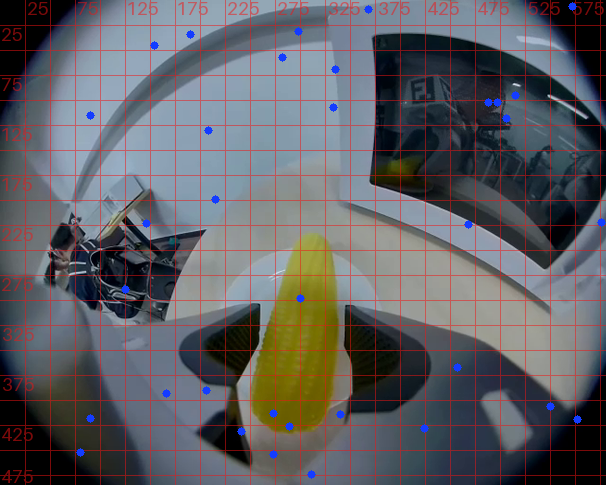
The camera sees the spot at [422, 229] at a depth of 5.9 in.
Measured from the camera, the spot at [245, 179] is 40.8 in away.
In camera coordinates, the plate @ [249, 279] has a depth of 6.0 in.
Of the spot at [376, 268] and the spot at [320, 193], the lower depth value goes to the spot at [376, 268].
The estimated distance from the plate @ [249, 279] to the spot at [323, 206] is 6.5 in.
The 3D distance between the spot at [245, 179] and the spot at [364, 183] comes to 42.7 in.
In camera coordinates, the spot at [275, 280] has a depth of 5.8 in.
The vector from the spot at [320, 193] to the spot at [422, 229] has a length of 7.4 in.
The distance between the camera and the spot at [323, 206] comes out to 9.5 in.
